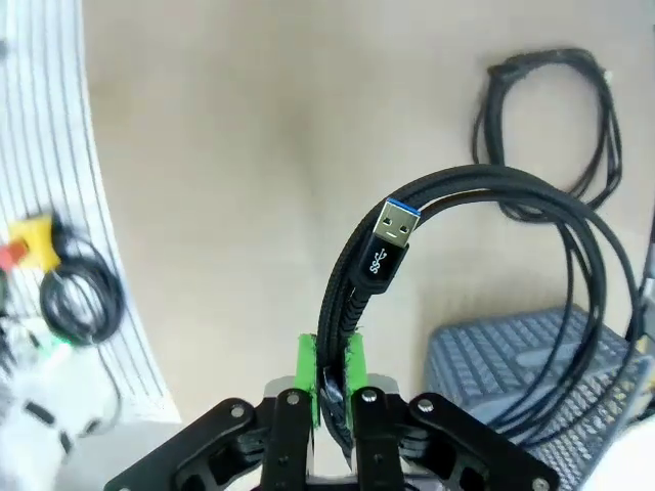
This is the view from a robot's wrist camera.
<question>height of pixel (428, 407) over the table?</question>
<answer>23.3 centimeters</answer>
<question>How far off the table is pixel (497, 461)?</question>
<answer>25.6 centimeters</answer>
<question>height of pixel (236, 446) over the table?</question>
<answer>23.9 centimeters</answer>
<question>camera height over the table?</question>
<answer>30.4 centimeters</answer>
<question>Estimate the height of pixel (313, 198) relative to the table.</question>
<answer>0.0 centimeters</answer>
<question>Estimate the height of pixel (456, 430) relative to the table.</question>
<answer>24.3 centimeters</answer>
